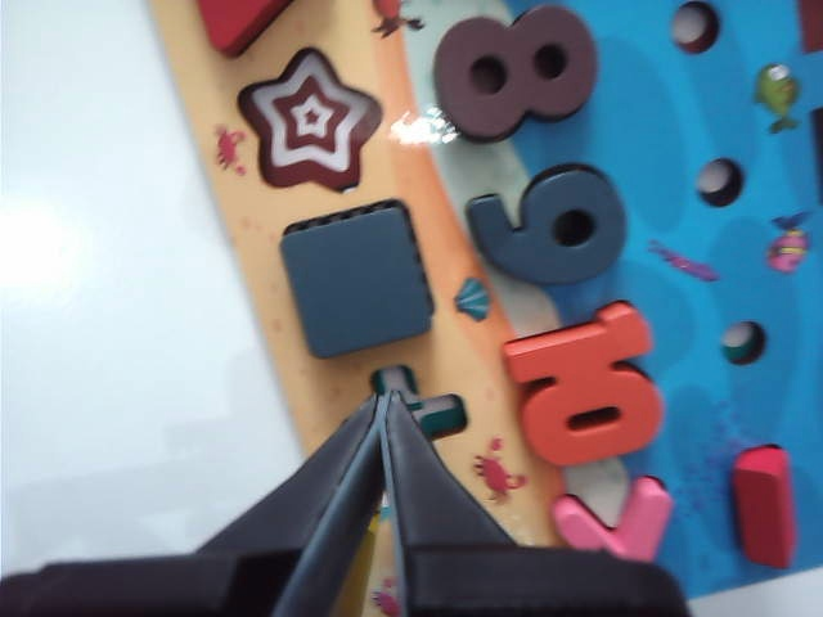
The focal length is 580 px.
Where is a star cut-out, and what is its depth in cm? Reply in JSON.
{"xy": [304, 148], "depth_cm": 14.9}
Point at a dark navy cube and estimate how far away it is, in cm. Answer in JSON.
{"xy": [355, 270], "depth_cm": 14.7}
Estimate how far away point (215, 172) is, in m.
0.15
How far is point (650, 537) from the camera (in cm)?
16.8
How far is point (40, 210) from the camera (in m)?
0.14
